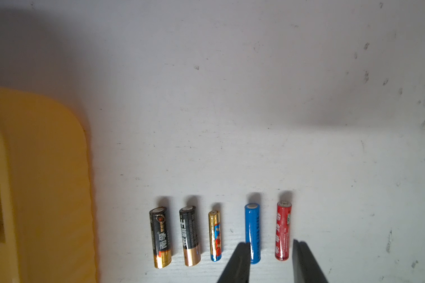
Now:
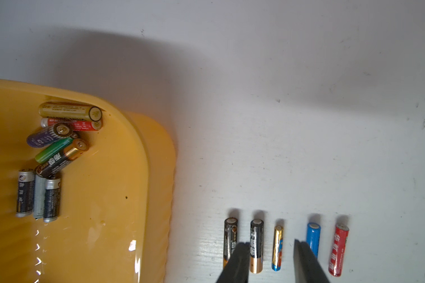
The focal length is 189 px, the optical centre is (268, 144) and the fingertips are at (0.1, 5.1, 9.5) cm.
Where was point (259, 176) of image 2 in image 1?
[186, 157]
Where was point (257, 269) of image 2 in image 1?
[193, 260]
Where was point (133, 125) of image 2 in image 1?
out of view
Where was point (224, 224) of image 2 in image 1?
[149, 214]
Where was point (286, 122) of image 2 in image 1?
[209, 91]
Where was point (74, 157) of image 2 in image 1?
out of view
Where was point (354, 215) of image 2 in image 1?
[298, 189]
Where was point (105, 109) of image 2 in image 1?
out of view
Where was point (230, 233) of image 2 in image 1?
[156, 223]
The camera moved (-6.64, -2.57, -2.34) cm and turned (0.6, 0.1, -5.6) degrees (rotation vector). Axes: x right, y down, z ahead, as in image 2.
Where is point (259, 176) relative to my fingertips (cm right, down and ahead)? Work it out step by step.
Match in image 1: (186, 157)
Lens distortion: small
Without the rotation = (186, 157) rotated by (-0.6, -0.1, 5.6) degrees = (185, 151)
Parallax in x = 185 − 259 = -74 px
Pixels from centre = 185 − 268 = -83 px
Depth = (focal length × move right − pixels from centre × move ahead) ÷ parallax = (189 × (-6.64) − (-83) × (-2.34)) ÷ (-74) = (-1254.96 − 194.22) ÷ (-74) = -1449.18 ÷ (-74) = 19.6 cm
Right of the camera ≈ -0.9 cm
Down from the camera ≈ 3.1 cm
Offset = (right, down, depth) − fingertips = (-0.9, 3.1, 19.6) − (0.1, 5.1, 9.5) = (-1.0, -2.0, 10.1) cm
Between the fingers? no
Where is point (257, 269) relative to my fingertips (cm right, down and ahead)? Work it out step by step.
Match in image 1: (193, 260)
Lens distortion: small
Without the rotation = (193, 260) rotated by (-0.6, -0.1, 5.6) degrees = (181, 255)
Parallax in x = 181 − 257 = -76 px
Pixels from centre = 181 − 268 = -87 px
Depth = (focal length × move right − pixels from centre × move ahead) ÷ parallax = (189 × (-6.64) − (-87) × (-2.34)) ÷ (-76) = (-1254.96 − 203.58) ÷ (-76) = -1458.54 ÷ (-76) = 19.2 cm
Right of the camera ≈ -1.1 cm
Down from the camera ≈ 11.8 cm
Offset = (right, down, depth) − fingertips = (-1.1, 11.8, 19.2) − (0.1, 5.1, 9.5) = (-1.2, 6.7, 9.7) cm
Between the fingers? no
